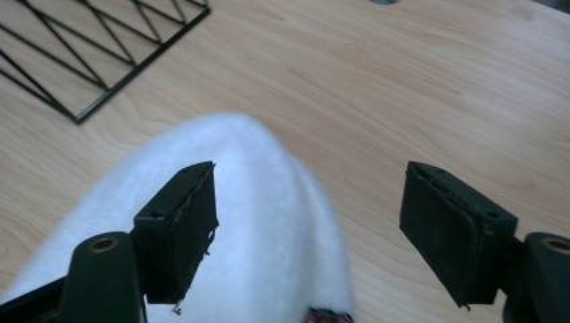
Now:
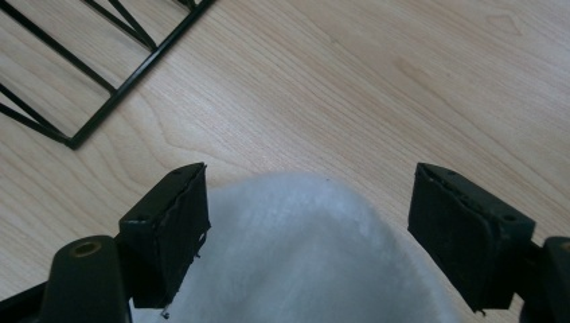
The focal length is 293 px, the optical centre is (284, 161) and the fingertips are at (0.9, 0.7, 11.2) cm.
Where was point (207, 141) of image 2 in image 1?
[169, 116]
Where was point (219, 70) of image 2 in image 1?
[177, 77]
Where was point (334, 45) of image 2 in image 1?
[250, 61]
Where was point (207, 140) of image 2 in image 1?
[169, 116]
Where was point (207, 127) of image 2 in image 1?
[169, 108]
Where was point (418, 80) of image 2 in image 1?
[304, 77]
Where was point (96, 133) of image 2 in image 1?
[93, 115]
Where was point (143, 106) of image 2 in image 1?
[126, 100]
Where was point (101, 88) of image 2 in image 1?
[99, 90]
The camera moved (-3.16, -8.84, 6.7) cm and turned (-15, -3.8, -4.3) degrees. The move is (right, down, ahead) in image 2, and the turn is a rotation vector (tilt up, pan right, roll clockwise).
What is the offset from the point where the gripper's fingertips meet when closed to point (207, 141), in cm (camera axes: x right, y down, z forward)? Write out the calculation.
In image 1: (169, 116)
Lens distortion: small
Corrected for the turn = (169, 116) rotated by (15, 3.8, 4.3) degrees = (189, 26)
Parallax in y = 26 − 141 = -115 px
Pixels from centre = 26 − 161 = -135 px
Depth = (focal length × move down − pixels from centre × move ahead) ÷ parallax = (293 × (-8.84) − (-135) × 6.7) ÷ (-115) = (-2590.12 − (-904.5)) ÷ (-115) = -1685.62 ÷ (-115) = 14.7 cm
Right of the camera = (x − centre x) × depth ÷ focal length = (207 − 284) × 14.7 ÷ 293 = -3.9 cm
Down from the camera = (y − centre y) × depth ÷ focal length = (141 − 161) × 14.7 ÷ 293 = -1.0 cm
Offset = (right, down, depth) − fingertips = (-3.9, -1.0, 14.7) − (0.9, 0.7, 11.2) = (-4.8, -1.7, 3.5) cm
If I closed now, would that point be between the fingertips? no
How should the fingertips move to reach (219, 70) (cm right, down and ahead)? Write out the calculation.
In image 1: (177, 77)
Lens distortion: small
Corrected for the turn = (177, 77) rotated by (15, 3.8, 4.3) degrees = (197, -20)
Parallax in y = -20 − 70 = -90 px
Pixels from centre = -20 − 161 = -181 px
Depth = (focal length × move down − pixels from centre × move ahead) ÷ parallax = (293 × (-8.84) − (-181) × 6.7) ÷ (-90) = (-2590.12 − (-1212.7)) ÷ (-90) = -1377.42 ÷ (-90) = 15.3 cm
Right of the camera = (x − centre x) × depth ÷ focal length = (219 − 284) × 15.3 ÷ 293 = -3.4 cm
Down from the camera = (y − centre y) × depth ÷ focal length = (70 − 161) × 15.3 ÷ 293 = -4.8 cm
Offset = (right, down, depth) − fingertips = (-3.4, -4.8, 15.3) − (0.9, 0.7, 11.2) = (-4.3, -5.5, 4.1) cm
If I closed now, would that point be between the fingertips? no
